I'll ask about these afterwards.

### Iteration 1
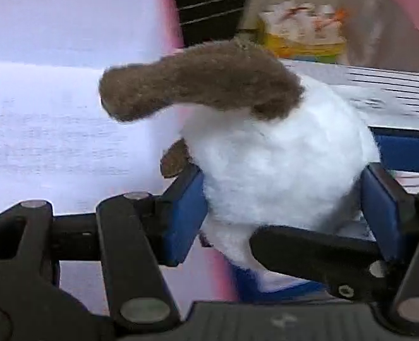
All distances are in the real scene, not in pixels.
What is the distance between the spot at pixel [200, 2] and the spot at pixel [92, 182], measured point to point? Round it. 29 inches
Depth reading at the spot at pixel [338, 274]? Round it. 6 inches
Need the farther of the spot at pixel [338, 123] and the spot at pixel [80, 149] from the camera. The spot at pixel [80, 149]
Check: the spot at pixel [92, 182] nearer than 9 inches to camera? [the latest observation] Nope

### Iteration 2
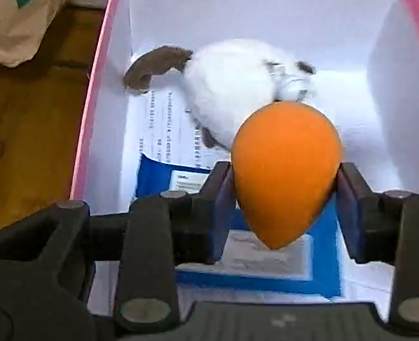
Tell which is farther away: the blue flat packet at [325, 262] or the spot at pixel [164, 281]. The blue flat packet at [325, 262]
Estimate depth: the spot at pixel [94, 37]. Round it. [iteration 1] 16 inches

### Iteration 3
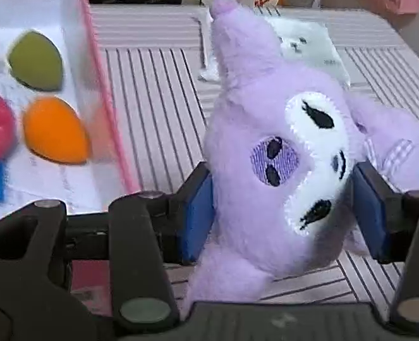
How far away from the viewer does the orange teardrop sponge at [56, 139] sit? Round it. 12 inches
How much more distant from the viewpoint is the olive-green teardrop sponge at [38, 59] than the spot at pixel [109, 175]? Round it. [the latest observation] 4 inches
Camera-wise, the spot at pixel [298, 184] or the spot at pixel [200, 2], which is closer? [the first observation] The spot at pixel [298, 184]
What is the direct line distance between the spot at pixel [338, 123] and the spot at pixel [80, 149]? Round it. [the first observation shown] 11 inches
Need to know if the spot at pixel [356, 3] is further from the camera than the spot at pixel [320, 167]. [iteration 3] Yep
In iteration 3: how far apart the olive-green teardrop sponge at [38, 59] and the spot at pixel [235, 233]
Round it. 11 inches
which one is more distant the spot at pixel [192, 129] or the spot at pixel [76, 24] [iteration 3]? The spot at pixel [192, 129]
